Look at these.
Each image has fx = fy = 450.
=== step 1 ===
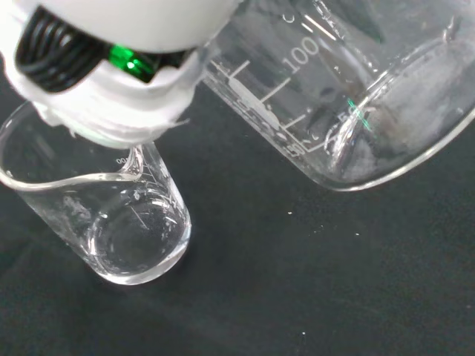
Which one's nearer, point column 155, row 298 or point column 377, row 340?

point column 377, row 340

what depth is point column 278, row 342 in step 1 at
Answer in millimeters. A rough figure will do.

228

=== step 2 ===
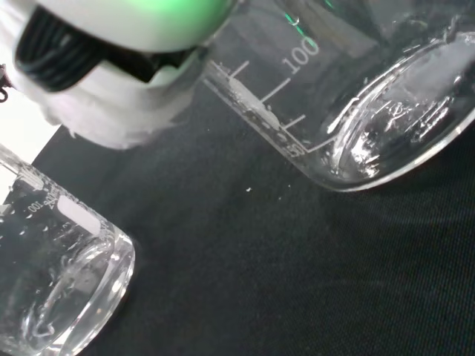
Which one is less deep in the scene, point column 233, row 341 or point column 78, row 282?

point column 233, row 341

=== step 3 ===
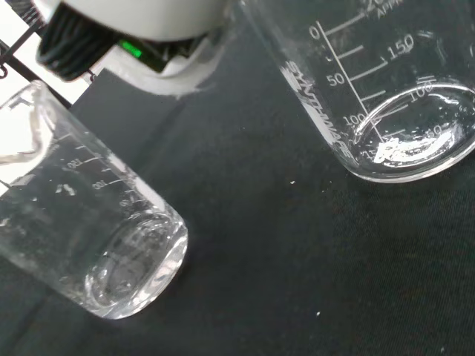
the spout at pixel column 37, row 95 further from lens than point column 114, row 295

No.

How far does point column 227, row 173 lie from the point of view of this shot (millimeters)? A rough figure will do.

256

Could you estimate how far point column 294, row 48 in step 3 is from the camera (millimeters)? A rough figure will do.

146

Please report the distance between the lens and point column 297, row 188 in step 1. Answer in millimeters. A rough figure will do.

284

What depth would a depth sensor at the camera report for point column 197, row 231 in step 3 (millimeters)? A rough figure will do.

235

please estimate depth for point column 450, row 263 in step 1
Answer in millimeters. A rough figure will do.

238

